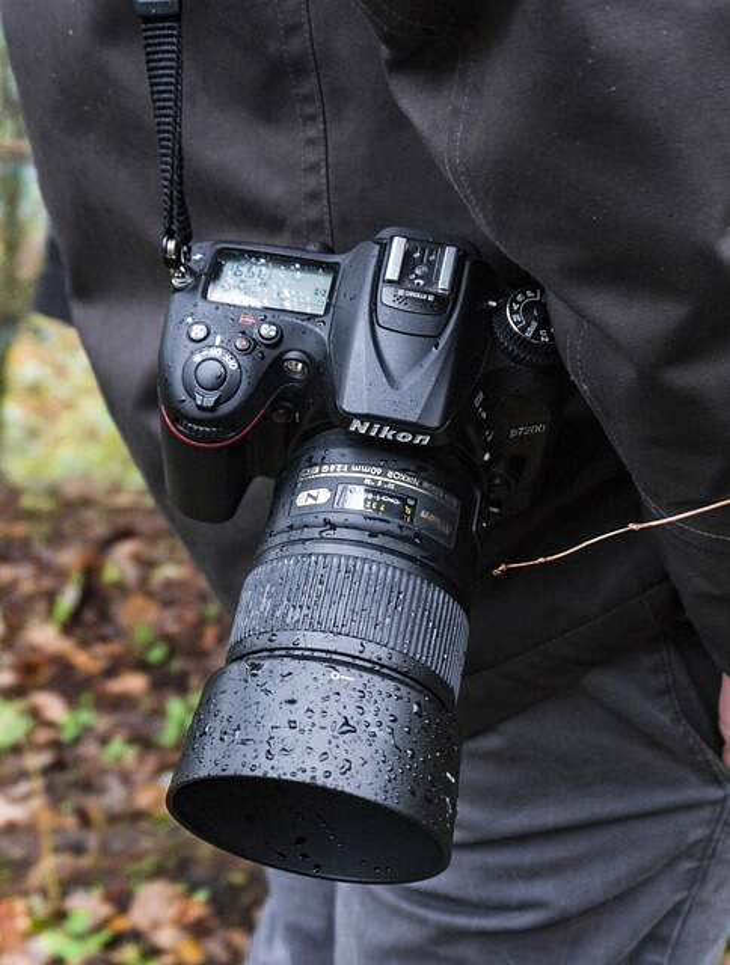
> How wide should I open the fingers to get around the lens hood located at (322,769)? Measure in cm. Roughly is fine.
8
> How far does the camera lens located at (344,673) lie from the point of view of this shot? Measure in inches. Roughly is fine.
23
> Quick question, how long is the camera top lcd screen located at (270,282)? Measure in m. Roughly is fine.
0.04
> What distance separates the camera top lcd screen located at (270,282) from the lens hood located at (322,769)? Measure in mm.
175
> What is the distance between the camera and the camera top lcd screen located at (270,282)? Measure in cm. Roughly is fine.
66
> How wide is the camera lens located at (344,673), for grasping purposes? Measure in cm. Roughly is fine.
7
